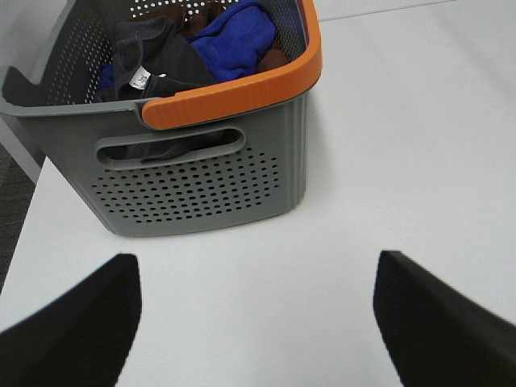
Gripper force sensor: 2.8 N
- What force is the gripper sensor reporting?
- The gripper force sensor reads 2.8 N.
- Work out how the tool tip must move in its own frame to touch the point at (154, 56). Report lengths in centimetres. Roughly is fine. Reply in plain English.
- To get to the point at (154, 56): 12 cm to the left, 3 cm up and 43 cm forward.
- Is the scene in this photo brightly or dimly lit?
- Brightly lit
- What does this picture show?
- A grey plastic basket with an orange strip along its rim sits on a white surface, holding dark, blue and brown cloth items.
